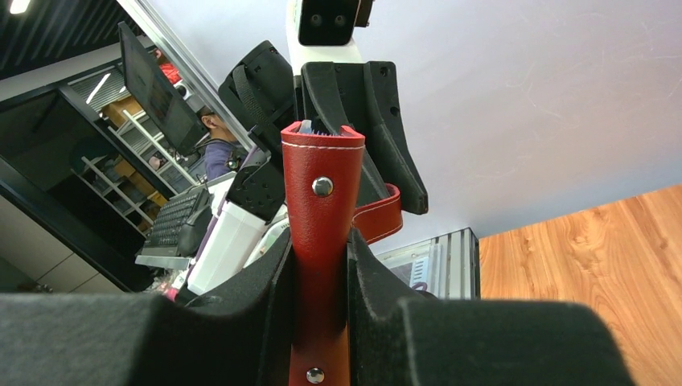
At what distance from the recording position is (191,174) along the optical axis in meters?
4.17

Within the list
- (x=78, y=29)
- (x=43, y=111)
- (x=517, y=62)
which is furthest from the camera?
(x=43, y=111)

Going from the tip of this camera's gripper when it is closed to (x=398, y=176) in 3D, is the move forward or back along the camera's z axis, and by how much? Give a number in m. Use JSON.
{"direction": "forward", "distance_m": 0.057}

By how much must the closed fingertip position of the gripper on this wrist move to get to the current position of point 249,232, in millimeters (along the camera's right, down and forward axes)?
(-95, 28, 247)

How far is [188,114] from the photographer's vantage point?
0.58 m

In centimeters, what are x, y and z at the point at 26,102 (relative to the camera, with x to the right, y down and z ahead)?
(-316.4, -90.0, 348.8)

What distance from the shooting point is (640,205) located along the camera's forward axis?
535 millimetres

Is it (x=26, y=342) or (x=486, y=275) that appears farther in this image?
(x=486, y=275)

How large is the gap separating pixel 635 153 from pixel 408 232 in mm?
427

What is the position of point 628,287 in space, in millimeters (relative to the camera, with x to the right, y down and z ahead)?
(387, 129, 456)

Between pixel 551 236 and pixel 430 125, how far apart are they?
28.3cm

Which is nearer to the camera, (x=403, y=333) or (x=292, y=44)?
(x=403, y=333)

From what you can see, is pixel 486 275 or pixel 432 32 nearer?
pixel 432 32

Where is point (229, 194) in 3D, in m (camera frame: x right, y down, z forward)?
(-0.115, 0.003, 0.367)

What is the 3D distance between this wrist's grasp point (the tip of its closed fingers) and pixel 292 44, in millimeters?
174

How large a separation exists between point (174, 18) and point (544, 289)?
79.5cm

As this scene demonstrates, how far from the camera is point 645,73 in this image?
0.49 m

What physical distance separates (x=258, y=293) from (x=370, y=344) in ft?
0.17

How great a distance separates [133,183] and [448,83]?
456.8 cm

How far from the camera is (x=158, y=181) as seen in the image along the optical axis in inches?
165.29

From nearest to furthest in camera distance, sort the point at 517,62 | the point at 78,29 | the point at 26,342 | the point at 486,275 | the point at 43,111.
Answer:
1. the point at 26,342
2. the point at 517,62
3. the point at 486,275
4. the point at 78,29
5. the point at 43,111

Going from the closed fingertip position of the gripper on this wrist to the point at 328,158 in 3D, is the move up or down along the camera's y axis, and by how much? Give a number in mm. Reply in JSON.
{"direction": "up", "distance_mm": 29}

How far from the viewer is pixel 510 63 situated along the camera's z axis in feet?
1.75

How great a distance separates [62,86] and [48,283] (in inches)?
83.37

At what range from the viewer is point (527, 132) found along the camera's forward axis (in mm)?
585

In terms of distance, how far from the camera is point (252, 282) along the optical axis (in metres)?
0.09

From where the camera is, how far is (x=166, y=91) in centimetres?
58.0
